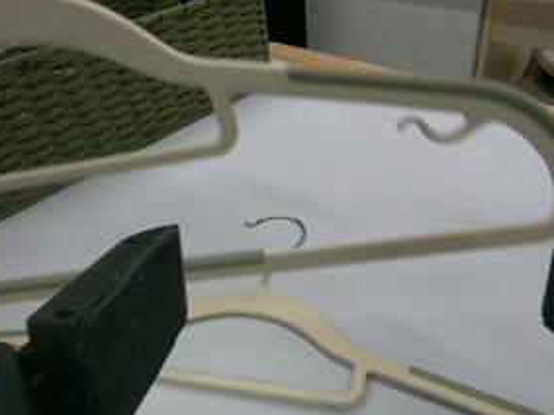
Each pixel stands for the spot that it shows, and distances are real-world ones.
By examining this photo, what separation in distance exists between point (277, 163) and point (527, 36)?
1264 mm

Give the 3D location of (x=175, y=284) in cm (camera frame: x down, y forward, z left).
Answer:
(1.6, 9.1, 2.1)

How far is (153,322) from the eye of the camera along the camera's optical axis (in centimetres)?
8.2

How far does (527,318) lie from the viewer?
0.797ft

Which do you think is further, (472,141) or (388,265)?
(472,141)

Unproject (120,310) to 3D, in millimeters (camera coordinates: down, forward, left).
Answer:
(17, 71, 25)

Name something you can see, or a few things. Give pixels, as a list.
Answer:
- raised hanger (304, 79)
- green woven basket (106, 61)

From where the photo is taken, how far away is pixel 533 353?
0.23 m

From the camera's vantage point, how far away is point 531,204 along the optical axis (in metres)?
0.32

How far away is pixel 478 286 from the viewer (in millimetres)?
266

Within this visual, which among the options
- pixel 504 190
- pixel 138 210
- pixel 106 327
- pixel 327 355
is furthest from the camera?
pixel 138 210

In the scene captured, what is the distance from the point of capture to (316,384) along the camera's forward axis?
235 millimetres

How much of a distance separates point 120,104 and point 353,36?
1426 mm

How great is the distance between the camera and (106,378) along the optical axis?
6.7cm

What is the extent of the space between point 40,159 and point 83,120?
51 millimetres

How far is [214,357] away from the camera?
259 mm

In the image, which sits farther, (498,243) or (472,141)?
(472,141)

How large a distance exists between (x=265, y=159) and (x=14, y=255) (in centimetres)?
22.3
